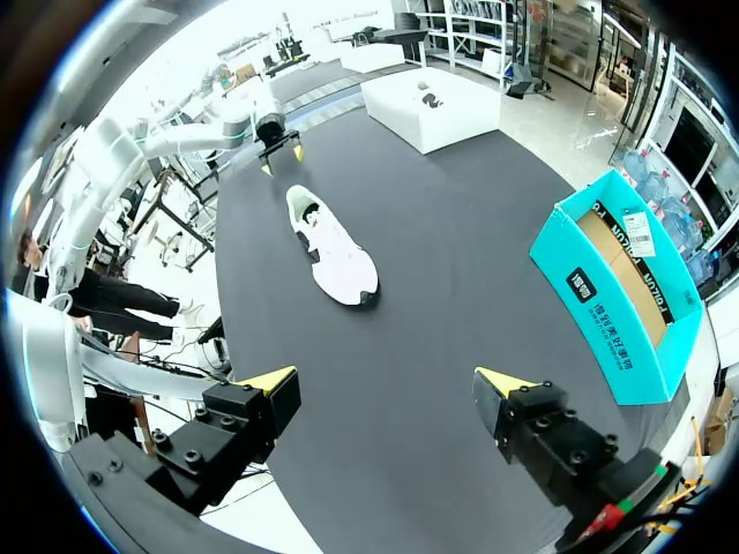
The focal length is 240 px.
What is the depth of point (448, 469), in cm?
31.1
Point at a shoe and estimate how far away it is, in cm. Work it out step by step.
Position in the image: (344, 271)
Edge pixels: (312, 261), (346, 232)
Size in pixels = sqrt((346 - 312)^2 + (261 - 232)^2) = 45 px
True size ≈ 9.0 cm
Depth = focal length * true size / size in pixels = 240 * 9.0 / 45 = 48.0 cm
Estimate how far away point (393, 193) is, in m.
0.561
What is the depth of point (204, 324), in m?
1.440
